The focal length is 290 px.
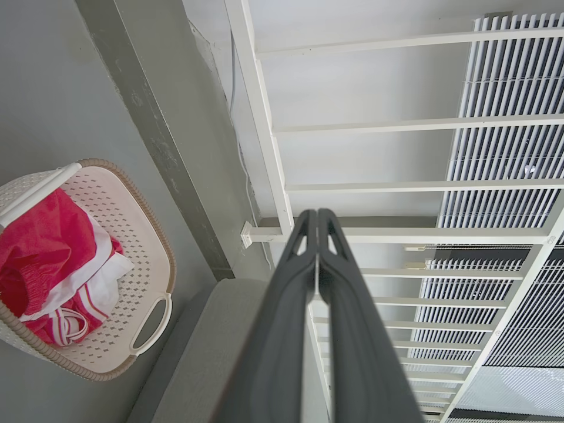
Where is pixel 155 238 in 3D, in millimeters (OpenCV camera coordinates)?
(-220, 47, 518)

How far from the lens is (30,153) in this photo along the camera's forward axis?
1.441 feet

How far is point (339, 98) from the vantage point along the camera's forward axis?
35.29 inches

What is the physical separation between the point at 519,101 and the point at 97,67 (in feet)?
2.971

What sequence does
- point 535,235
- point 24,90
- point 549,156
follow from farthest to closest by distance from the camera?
point 535,235
point 549,156
point 24,90

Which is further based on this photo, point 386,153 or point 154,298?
point 386,153

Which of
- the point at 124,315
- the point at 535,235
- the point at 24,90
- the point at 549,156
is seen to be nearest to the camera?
the point at 24,90

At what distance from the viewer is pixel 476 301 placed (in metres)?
1.038

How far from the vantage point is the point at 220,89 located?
2.852 ft

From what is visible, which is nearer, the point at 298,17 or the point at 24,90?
the point at 24,90

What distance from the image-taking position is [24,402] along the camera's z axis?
42.5cm

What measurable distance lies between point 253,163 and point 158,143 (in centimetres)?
46.9

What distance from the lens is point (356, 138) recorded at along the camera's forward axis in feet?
3.193

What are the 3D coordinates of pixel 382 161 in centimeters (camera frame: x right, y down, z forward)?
(36.4, -18.4, 101.2)

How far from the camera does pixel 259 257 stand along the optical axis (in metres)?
1.198

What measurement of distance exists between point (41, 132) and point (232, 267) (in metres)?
0.616

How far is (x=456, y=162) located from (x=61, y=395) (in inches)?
38.86

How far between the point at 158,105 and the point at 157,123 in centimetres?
4.3

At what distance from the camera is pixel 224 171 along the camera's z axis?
2.923 ft

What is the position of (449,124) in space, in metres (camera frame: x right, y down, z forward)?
(0.387, -0.201, 0.624)

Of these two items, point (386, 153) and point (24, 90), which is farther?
point (386, 153)

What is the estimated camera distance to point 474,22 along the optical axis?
2.033 ft

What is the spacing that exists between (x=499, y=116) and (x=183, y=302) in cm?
92.0
